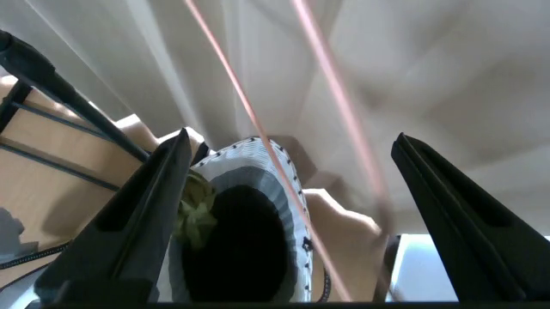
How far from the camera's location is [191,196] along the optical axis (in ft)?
1.811

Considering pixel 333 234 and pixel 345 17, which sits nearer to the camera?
pixel 345 17

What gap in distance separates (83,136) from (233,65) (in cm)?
81.8

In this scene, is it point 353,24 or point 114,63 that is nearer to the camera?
point 353,24

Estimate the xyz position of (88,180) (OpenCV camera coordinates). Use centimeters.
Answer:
(-66.9, 9.4, 100.9)

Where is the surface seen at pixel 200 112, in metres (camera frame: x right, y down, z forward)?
(-0.205, -0.117, 0.785)

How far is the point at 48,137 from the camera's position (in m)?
1.022

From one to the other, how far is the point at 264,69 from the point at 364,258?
0.851 meters

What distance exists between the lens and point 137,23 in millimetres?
541

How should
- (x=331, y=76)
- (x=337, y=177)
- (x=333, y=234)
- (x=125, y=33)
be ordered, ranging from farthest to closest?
(x=333, y=234), (x=337, y=177), (x=125, y=33), (x=331, y=76)

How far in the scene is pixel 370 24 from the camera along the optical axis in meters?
0.329

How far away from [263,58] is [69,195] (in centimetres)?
93.5

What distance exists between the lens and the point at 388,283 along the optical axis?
3.175 ft

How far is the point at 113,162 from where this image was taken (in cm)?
102.6

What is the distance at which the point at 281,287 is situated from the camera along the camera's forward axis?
87.2 centimetres

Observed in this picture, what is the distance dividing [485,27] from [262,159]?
553 millimetres

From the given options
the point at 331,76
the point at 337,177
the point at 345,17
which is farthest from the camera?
the point at 337,177

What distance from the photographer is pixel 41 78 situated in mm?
285

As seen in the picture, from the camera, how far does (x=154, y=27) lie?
49.2 cm

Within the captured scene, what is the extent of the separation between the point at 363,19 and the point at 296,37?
10.0 cm

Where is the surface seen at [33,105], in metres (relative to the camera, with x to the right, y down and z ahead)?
(-0.897, -0.186, 1.039)

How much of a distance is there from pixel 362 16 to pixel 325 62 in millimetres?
103

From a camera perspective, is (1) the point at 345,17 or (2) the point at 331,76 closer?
(1) the point at 345,17
